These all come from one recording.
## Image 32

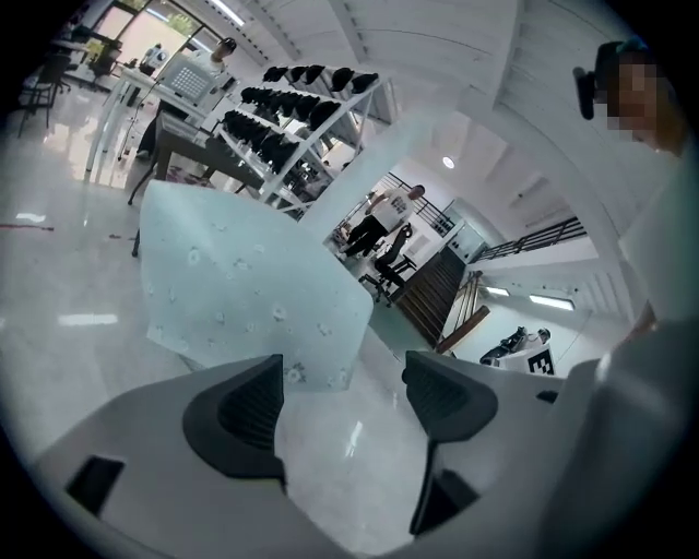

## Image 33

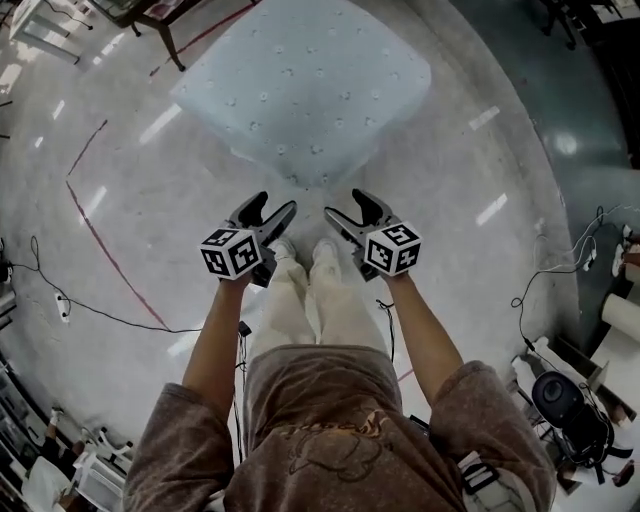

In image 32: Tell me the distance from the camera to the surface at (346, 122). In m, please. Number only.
1.10
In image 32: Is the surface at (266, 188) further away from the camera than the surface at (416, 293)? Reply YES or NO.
NO.
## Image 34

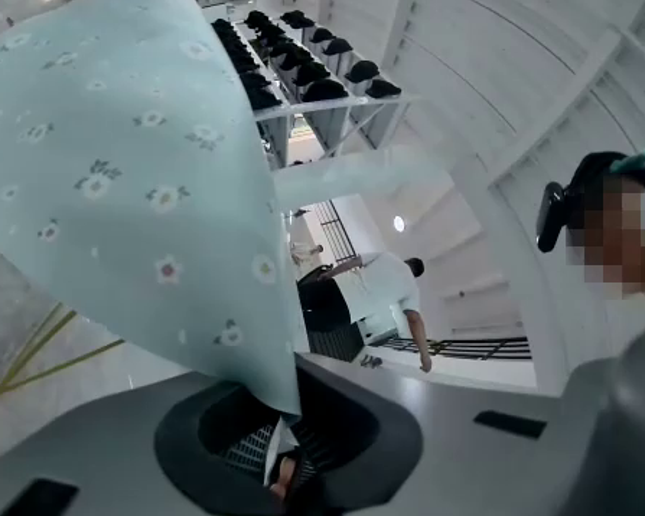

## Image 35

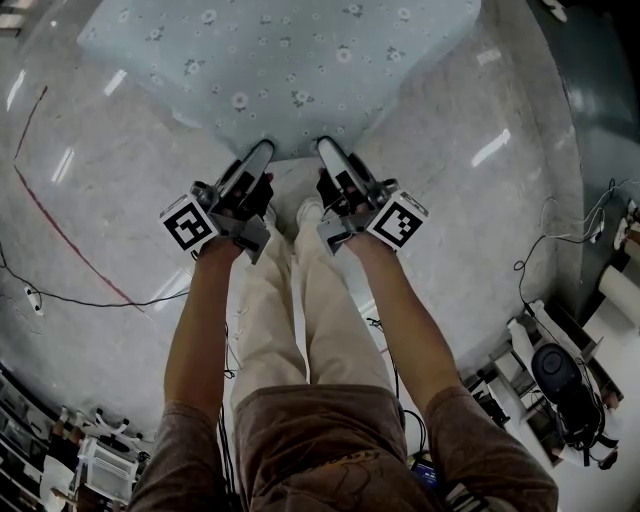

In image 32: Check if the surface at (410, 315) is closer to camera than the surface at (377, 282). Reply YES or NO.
NO.
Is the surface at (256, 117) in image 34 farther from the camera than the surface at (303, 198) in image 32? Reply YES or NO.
NO.
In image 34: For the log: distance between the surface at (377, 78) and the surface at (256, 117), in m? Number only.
1.01
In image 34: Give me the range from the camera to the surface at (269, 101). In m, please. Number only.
1.01
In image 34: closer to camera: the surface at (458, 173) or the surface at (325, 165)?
surface at (325, 165)
